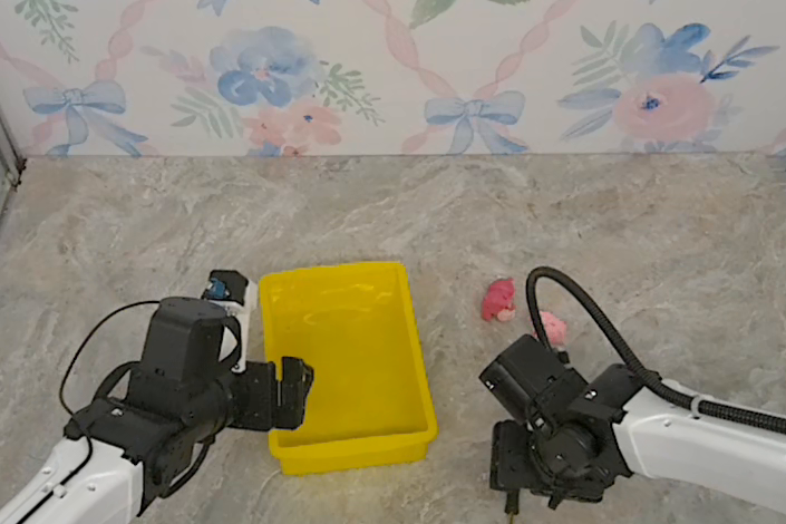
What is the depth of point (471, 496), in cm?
91.3
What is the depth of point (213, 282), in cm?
75.9
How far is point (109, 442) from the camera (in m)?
0.596
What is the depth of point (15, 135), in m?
1.227
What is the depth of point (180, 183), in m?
1.201
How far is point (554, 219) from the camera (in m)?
1.165
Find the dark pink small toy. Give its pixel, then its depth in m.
(500, 302), 1.030 m
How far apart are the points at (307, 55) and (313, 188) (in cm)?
19.0
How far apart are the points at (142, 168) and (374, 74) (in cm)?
36.8
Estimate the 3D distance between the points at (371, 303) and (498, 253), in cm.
19.5
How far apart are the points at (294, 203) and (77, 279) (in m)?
0.310
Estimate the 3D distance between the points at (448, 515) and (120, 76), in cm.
71.8
